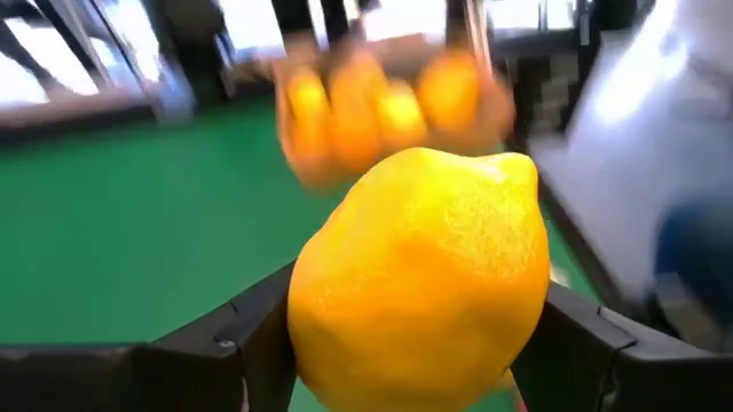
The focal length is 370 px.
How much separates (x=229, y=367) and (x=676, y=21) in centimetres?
280.1

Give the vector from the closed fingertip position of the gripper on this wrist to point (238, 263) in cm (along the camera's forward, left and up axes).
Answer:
(26.2, 14.2, -3.5)

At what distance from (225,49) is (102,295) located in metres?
0.339

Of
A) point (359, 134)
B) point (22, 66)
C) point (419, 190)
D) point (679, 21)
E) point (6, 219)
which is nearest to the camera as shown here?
point (419, 190)

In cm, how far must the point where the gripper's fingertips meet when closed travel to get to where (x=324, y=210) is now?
30.3

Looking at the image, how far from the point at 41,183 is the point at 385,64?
473 millimetres

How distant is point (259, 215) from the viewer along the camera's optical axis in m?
0.409

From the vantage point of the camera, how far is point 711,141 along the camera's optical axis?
1460mm

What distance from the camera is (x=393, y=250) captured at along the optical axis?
6.5cm

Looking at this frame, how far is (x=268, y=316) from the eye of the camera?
0.225 feet

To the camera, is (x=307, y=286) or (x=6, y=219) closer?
(x=307, y=286)

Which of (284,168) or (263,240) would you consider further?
(284,168)

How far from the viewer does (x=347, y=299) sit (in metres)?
0.067

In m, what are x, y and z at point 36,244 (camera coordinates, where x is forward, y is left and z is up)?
(0.412, 0.375, -0.038)

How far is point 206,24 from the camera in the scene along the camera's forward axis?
46.2 cm

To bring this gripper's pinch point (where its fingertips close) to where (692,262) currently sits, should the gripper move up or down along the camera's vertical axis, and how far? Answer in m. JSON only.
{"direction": "down", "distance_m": 0.059}

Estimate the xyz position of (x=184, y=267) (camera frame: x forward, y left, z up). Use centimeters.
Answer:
(37.6, 18.8, -5.8)

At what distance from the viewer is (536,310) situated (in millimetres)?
70

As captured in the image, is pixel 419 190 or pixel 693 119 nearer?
pixel 419 190

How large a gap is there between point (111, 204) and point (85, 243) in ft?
0.182

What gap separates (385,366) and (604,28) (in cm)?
67.5

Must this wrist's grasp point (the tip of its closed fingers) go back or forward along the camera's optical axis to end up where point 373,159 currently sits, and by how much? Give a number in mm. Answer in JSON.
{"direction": "forward", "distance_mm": 296}

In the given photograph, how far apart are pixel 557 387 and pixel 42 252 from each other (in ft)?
1.698

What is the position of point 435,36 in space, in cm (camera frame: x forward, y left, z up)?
(51.4, -9.2, 24.3)

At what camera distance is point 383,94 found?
0.419 metres

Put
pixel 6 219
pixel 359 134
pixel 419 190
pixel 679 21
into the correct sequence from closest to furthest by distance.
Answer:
pixel 419 190 → pixel 359 134 → pixel 6 219 → pixel 679 21

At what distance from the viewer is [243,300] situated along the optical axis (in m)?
0.075
